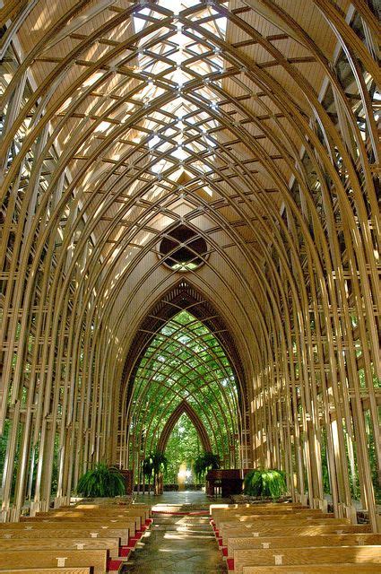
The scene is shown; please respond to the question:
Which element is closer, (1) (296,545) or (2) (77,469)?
(1) (296,545)

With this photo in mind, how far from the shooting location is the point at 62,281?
828 inches

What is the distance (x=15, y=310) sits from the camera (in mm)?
14023

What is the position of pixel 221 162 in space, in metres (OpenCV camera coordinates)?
(1.39, -5.50, 23.97)

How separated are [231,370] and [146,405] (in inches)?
249

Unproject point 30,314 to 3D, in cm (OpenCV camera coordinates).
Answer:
(-463, 79, 1568)

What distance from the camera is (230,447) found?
3450cm

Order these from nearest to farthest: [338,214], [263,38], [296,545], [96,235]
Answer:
1. [296,545]
2. [263,38]
3. [338,214]
4. [96,235]

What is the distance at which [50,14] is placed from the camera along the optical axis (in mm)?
14211

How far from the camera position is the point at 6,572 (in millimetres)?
5152

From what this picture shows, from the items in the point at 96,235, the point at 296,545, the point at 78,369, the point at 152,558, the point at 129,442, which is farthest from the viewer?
the point at 129,442

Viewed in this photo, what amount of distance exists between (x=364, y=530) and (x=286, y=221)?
1502 cm

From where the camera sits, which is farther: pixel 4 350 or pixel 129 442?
pixel 129 442

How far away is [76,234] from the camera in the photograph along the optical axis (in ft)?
76.1

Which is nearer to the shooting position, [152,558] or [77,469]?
[152,558]

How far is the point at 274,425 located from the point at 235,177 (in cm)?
1022

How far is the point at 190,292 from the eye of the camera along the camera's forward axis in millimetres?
31703

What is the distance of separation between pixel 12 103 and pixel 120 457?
2157 cm

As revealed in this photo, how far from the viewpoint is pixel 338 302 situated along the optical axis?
17.5 meters

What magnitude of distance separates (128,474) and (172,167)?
47.7ft

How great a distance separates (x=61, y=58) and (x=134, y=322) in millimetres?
17412

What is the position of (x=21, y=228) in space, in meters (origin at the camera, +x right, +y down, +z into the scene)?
(-4.38, -1.52, 14.04)

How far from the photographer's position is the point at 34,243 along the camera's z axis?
18922 mm
